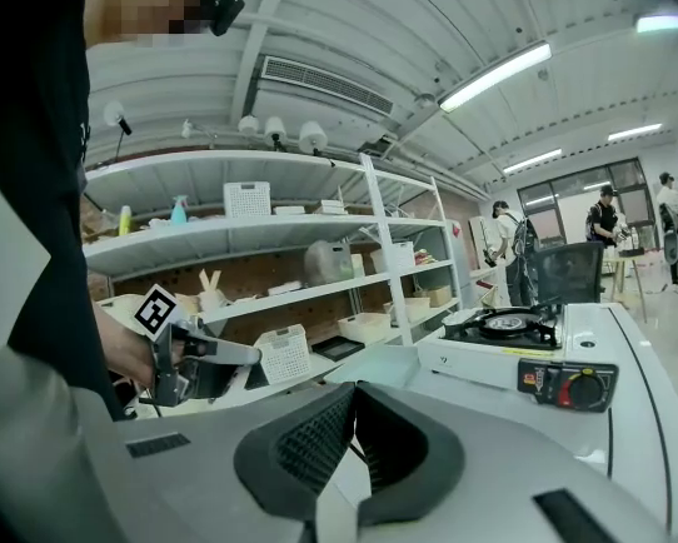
<question>Who's closer to the camera, the point at (342, 348) or the stove at pixel (509, 333)?</question>
<answer>The stove at pixel (509, 333)</answer>
<question>How far is the point at (432, 395) from me, looking through this camera?</question>
<answer>Approx. 27 cm</answer>
<question>distance from camera to the point at (405, 278)?</question>
<answer>Approx. 236 cm</answer>
<question>Estimate how far from the lens the point at (367, 289) is.</question>
<answer>Approx. 200 cm</answer>
